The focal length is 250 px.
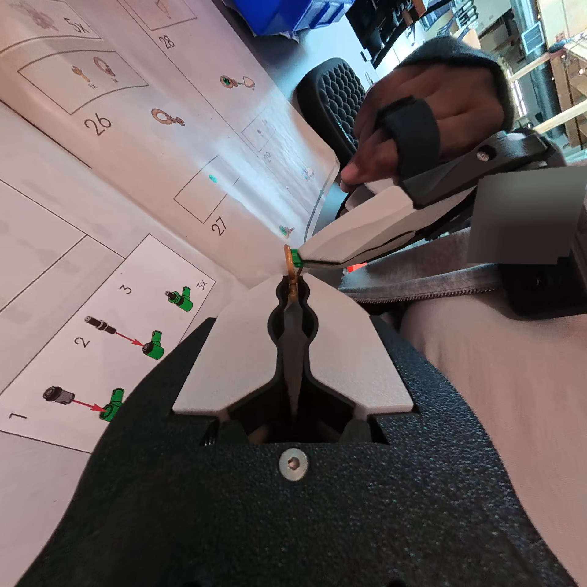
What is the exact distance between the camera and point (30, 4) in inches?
4.17

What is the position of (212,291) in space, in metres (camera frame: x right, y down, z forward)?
(-0.042, -0.001, 0.128)

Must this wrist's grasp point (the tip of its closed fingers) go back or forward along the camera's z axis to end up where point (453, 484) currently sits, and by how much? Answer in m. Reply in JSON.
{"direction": "back", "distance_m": 0.097}

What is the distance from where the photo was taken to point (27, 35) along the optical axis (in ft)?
0.334

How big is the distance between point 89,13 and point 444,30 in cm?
688.3

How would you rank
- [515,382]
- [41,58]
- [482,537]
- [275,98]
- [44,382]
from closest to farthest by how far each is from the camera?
1. [482,537]
2. [44,382]
3. [41,58]
4. [515,382]
5. [275,98]

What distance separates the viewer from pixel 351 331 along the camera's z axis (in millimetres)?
88

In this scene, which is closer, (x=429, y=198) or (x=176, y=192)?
(x=429, y=198)

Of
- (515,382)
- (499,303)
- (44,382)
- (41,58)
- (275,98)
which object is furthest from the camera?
(275,98)

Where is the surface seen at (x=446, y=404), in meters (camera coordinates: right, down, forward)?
(0.040, 0.029, 0.064)

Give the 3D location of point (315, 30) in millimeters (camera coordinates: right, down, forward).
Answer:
(29, -351, 329)

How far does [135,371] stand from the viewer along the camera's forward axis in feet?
0.318

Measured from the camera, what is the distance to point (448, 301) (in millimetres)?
196

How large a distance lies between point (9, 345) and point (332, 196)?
0.234m

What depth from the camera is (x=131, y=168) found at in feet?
0.384

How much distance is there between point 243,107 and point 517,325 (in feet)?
0.808

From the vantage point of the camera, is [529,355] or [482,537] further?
[529,355]

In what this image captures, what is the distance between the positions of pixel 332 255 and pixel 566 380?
0.491 feet

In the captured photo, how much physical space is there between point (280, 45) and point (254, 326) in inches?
12.28

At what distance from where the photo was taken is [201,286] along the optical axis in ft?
0.410

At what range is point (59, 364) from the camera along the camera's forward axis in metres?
0.083

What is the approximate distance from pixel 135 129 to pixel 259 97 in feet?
0.406

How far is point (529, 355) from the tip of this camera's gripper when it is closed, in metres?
0.152

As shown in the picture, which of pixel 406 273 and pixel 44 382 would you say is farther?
pixel 406 273

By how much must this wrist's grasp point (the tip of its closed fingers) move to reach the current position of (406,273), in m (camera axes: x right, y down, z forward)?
(0.106, -0.010, 0.086)

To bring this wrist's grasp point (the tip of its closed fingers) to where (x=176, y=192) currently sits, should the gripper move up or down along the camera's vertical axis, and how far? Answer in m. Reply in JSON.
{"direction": "up", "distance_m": 0.044}

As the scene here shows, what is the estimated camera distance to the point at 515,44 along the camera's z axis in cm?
436.5
